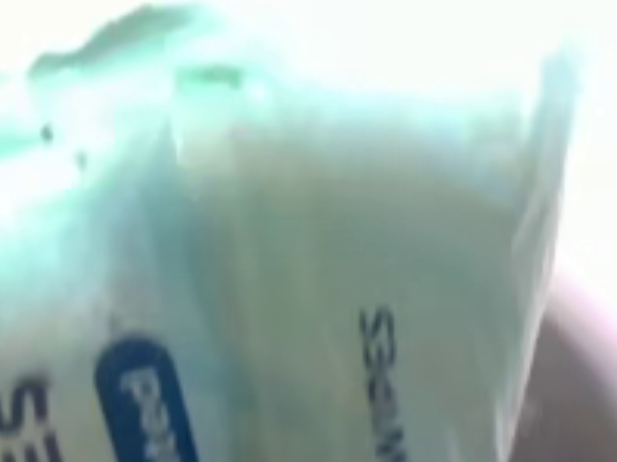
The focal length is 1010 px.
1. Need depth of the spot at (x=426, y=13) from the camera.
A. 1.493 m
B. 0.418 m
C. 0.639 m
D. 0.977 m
B. 0.418 m
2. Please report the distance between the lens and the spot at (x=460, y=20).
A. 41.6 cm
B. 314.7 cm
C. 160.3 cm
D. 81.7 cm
A. 41.6 cm
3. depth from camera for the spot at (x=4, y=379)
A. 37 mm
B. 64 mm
B. 64 mm
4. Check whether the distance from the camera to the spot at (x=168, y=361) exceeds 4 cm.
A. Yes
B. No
A. Yes
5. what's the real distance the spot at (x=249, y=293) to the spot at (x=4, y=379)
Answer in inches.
0.7 in
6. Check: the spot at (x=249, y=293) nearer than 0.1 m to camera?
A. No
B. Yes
B. Yes
